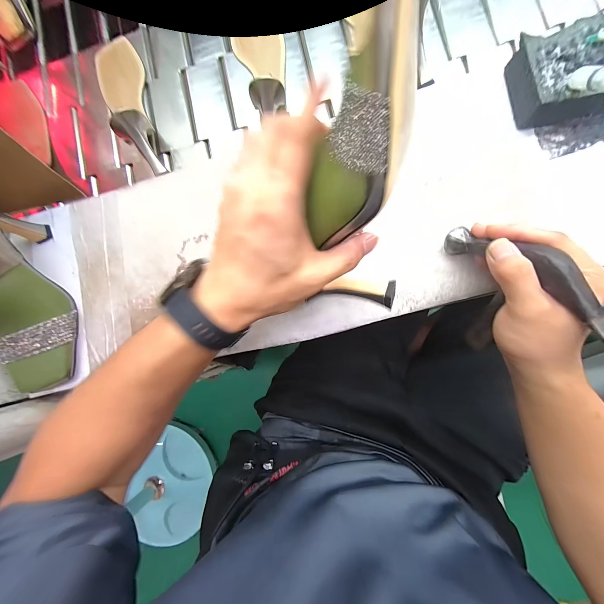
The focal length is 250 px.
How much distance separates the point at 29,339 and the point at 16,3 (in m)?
0.56

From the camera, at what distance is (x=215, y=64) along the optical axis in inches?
15.58

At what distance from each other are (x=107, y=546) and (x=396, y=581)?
21.5cm

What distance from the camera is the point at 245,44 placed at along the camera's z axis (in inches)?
15.07

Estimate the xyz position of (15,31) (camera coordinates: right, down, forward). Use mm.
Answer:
(-476, -450, 423)

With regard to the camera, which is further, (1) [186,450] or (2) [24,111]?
(1) [186,450]

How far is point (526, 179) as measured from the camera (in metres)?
0.28

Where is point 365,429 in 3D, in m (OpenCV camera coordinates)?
(0.088, 0.176, 0.352)

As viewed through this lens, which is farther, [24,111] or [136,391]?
[24,111]

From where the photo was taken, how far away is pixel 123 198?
1.096 ft

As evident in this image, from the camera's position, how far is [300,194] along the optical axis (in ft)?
0.52

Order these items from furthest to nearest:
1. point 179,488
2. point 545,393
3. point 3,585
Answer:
point 179,488
point 545,393
point 3,585

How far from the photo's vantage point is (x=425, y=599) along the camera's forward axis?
187 mm

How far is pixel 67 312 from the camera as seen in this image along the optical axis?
12.31 inches

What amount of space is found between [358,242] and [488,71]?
0.37 meters

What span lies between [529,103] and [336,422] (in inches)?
16.98

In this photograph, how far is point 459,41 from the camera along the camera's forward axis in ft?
1.17

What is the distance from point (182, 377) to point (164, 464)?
1.09 meters

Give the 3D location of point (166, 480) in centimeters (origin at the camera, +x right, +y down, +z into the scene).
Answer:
(-53.2, 69.9, 99.5)

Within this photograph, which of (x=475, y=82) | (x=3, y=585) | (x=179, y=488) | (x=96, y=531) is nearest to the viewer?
(x=3, y=585)

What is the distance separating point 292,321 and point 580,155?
14.20 inches

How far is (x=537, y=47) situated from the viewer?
25.5cm

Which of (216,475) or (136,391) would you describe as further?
(216,475)
